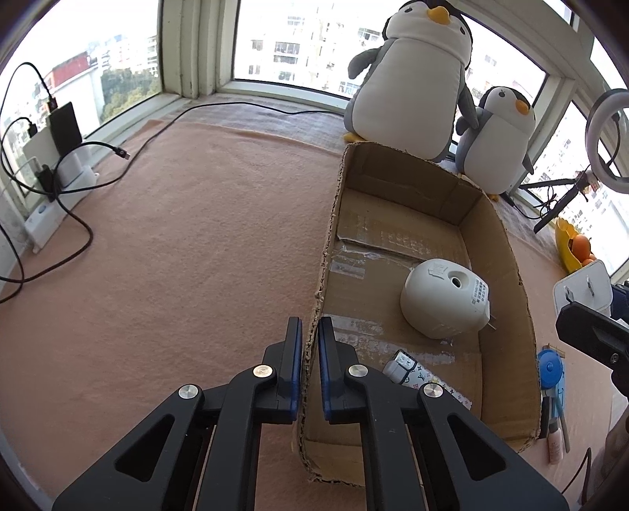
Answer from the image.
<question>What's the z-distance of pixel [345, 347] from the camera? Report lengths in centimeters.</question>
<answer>9.7 cm from the camera.</answer>
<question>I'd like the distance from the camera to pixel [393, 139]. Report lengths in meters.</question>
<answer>Close to 0.311 m.</answer>
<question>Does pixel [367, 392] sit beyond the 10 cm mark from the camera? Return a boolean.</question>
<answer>false</answer>
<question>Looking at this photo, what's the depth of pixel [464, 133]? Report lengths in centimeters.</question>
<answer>That's 31.7 cm.</answer>
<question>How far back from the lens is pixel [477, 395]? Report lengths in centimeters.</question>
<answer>Roughly 14.4 cm.</answer>
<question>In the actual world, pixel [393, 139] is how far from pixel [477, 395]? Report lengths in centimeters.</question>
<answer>Just about 33.8 cm.</answer>
